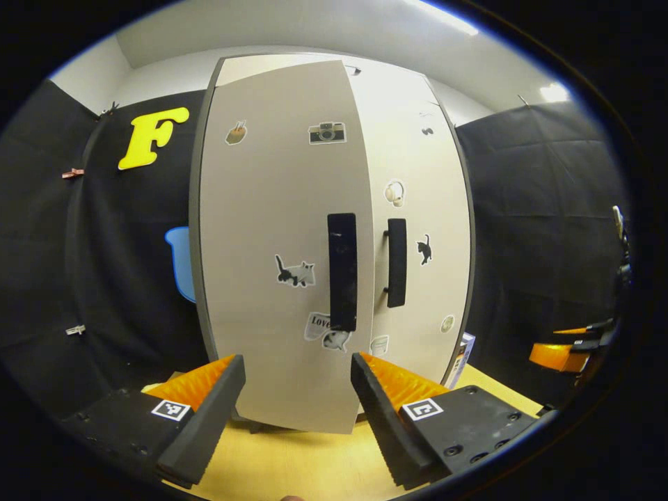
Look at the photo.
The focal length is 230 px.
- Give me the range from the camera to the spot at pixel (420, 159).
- The distance between the lens and the spot at pixel (420, 159) is 33 cm.
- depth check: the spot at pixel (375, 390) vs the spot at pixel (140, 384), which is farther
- Comparing the spot at pixel (140, 384) and the spot at pixel (375, 390), the more distant object is the spot at pixel (140, 384).
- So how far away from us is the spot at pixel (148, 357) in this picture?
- The distance between the camera and the spot at pixel (148, 357) comes out to 55 cm.
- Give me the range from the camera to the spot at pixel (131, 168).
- Seen from the camera, the spot at pixel (131, 168) lies at a depth of 51 cm.
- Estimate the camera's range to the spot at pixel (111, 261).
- From where the picture was taken, the spot at pixel (111, 261) is about 49 cm away.
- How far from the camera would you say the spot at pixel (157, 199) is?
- From where the picture was taken, the spot at pixel (157, 199) is about 57 cm away.
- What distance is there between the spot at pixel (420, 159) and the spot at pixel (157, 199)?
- Measured in 3D, the distance from the spot at pixel (420, 159) to the spot at pixel (157, 199) is 78 cm.
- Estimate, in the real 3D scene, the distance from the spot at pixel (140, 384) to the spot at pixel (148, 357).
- The actual distance between the spot at pixel (140, 384) and the spot at pixel (148, 357) is close to 22 cm.
